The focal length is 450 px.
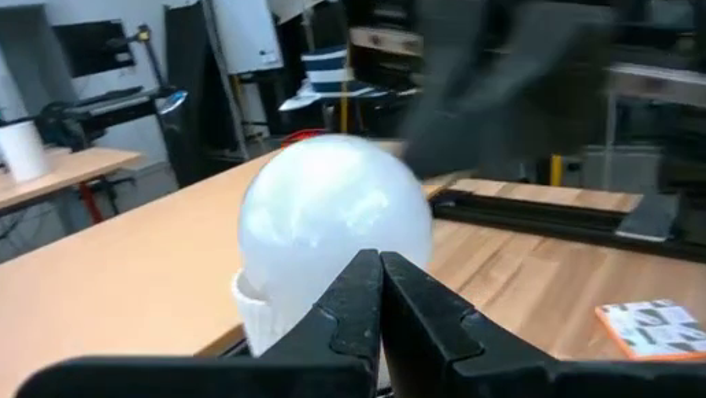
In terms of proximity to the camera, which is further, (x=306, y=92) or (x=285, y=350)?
(x=306, y=92)

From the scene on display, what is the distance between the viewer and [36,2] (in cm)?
336.9

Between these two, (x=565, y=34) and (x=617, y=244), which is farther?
(x=617, y=244)

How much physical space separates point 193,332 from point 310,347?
0.586 m

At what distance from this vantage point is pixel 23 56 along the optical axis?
3.388 meters

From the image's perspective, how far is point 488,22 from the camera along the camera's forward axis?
0.575 feet

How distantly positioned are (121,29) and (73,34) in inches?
11.08

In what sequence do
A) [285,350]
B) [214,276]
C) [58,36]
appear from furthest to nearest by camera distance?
[58,36] → [214,276] → [285,350]

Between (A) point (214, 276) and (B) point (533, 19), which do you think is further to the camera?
(A) point (214, 276)

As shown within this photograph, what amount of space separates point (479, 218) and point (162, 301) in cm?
51.6

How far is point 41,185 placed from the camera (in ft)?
5.656

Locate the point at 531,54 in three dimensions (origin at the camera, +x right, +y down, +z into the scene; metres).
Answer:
(0.062, -0.050, 0.156)

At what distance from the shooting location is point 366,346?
0.202 feet

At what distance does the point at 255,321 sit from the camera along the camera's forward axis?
0.402 metres

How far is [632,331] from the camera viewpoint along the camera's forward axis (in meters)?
0.447

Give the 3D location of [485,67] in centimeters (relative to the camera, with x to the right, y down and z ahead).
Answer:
(5.1, -5.1, 17.5)

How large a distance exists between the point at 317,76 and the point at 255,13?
4.874 ft

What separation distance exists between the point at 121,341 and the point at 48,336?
0.140m

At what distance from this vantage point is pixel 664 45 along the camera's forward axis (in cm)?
16.3

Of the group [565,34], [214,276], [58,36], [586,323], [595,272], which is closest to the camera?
[565,34]

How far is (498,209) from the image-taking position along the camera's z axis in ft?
2.408

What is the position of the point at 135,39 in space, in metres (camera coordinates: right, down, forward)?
(-1.315, -0.963, 2.581)
